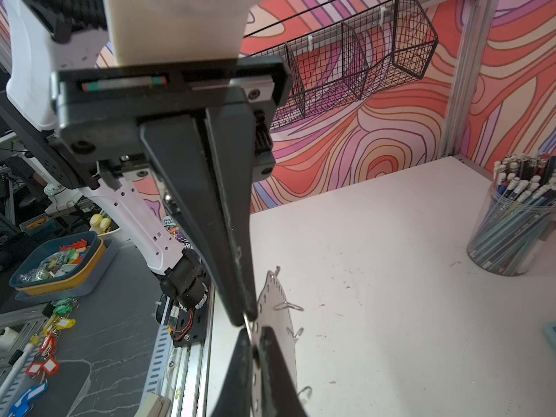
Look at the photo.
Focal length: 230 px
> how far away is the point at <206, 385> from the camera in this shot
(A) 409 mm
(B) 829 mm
(A)
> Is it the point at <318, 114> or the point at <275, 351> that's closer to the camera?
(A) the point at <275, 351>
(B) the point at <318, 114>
(A)
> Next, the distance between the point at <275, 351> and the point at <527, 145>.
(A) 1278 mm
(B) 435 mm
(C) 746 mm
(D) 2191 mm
(C)
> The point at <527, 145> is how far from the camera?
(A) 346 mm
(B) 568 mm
(B)
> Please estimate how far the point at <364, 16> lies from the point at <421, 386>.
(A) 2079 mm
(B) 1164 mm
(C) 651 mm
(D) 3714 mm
(C)
